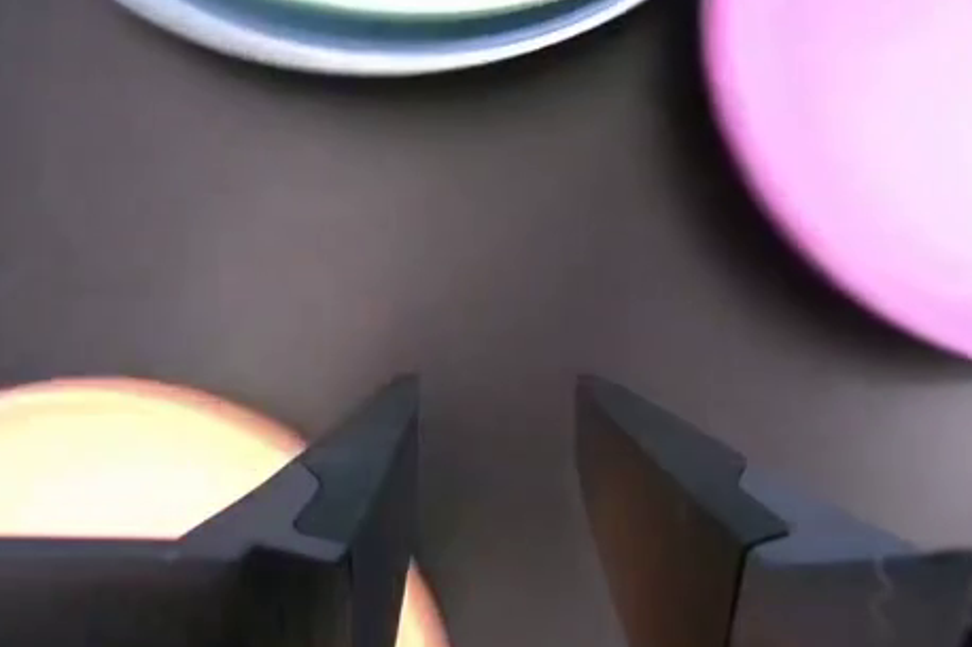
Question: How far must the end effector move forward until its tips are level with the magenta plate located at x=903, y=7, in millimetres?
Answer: About 148 mm.

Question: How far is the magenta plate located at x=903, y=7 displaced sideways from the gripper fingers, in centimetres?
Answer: Maybe 14.7 cm to the right.

